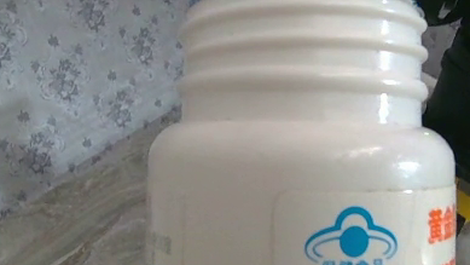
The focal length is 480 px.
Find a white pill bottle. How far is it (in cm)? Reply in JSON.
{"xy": [306, 185], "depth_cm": 5.1}
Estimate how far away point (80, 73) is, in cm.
55.0
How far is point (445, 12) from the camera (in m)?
0.247
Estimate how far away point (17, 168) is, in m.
0.509
